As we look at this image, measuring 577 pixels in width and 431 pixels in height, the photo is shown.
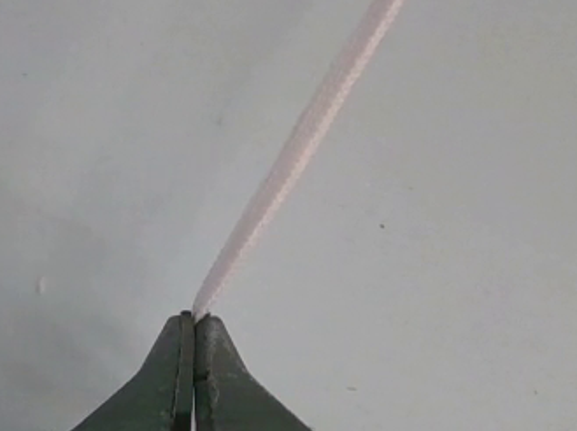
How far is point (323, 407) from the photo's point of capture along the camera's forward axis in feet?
0.71

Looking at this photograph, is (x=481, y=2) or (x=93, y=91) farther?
(x=481, y=2)

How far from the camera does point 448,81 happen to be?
0.681 ft

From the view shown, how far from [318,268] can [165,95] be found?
0.222 ft

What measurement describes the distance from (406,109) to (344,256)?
46 millimetres

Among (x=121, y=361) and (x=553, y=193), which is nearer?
(x=121, y=361)

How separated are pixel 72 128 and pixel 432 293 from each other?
0.389ft

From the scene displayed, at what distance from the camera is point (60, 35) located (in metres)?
0.18

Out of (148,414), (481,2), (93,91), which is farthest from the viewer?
(481,2)

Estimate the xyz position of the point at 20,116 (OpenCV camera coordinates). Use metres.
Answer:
(-0.073, -0.027, 0.180)

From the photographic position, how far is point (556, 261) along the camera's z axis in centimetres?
22.6

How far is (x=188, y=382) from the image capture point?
10.5 cm

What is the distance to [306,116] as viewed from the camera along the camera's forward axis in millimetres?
199

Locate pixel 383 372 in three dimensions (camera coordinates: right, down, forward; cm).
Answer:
(2.9, 5.0, 21.8)

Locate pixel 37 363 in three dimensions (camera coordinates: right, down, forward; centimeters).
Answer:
(-7.4, 4.3, 19.2)

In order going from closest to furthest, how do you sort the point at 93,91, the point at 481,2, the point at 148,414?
the point at 148,414
the point at 93,91
the point at 481,2

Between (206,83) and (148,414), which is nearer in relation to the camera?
(148,414)

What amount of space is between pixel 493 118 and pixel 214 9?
0.09 metres

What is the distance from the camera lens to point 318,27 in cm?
19.6

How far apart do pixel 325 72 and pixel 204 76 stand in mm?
34

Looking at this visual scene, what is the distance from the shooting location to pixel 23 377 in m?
0.19

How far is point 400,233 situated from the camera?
0.695ft

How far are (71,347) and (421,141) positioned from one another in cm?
12.0
